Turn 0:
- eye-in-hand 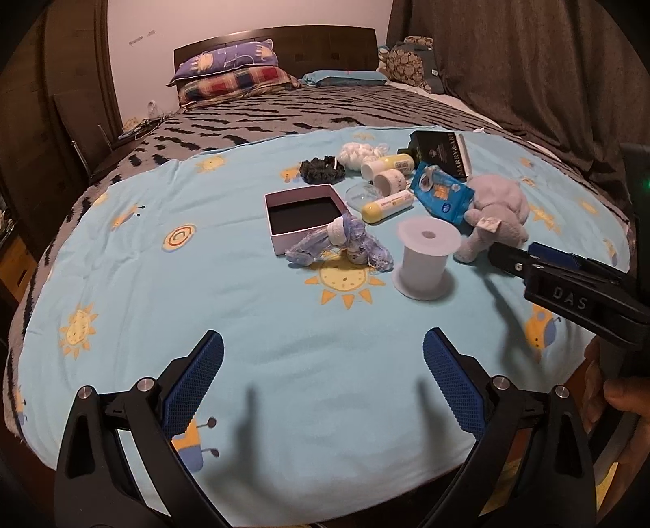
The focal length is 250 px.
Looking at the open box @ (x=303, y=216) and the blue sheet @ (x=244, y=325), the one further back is the open box.
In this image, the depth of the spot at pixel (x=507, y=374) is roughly 13 cm.
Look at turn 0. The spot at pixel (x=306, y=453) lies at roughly 11 cm from the camera.
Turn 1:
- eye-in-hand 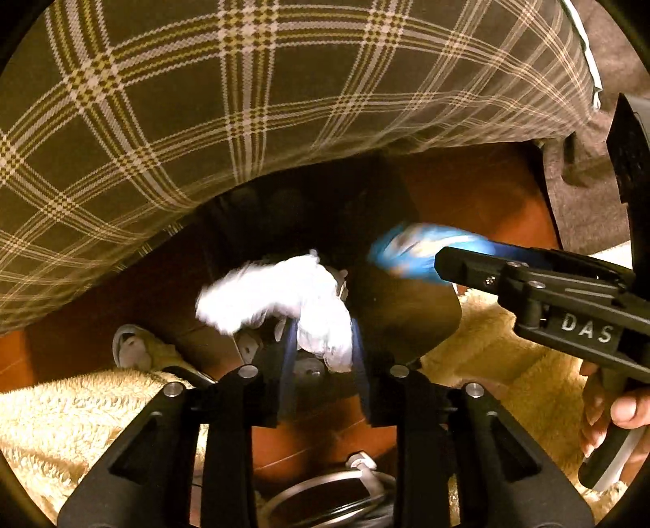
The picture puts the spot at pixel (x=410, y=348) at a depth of 20 cm.
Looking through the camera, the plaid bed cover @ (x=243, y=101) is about 6 cm away.
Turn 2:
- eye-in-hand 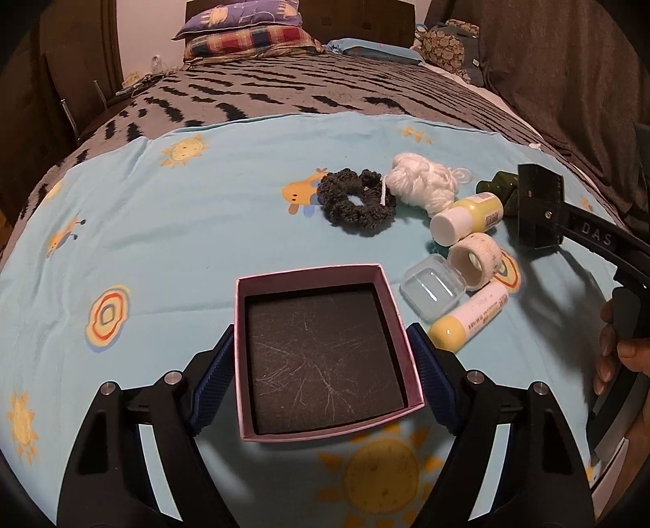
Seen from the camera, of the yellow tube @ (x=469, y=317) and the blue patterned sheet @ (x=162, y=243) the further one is the blue patterned sheet.
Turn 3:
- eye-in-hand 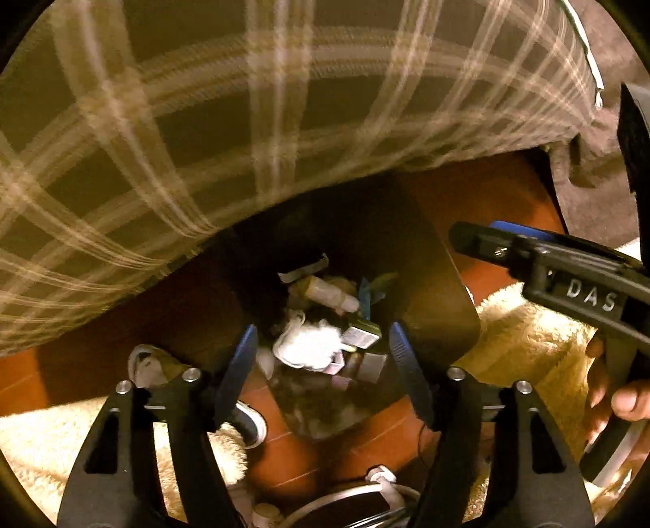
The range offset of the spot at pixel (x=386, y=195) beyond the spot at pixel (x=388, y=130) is 14 cm.
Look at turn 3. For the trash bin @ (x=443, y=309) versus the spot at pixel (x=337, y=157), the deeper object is the trash bin @ (x=443, y=309).
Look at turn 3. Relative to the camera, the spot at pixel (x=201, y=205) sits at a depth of 9 cm.
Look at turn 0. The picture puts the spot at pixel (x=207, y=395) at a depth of 13 cm.
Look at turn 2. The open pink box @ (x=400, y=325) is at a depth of 10 cm.
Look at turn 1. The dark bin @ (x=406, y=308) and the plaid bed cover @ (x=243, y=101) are 20 cm apart.
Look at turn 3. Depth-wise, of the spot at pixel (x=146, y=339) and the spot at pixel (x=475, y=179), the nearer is the spot at pixel (x=146, y=339).
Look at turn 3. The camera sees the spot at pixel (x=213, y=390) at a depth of 7 cm.
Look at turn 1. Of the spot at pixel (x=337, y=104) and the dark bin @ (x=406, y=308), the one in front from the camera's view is the spot at pixel (x=337, y=104).
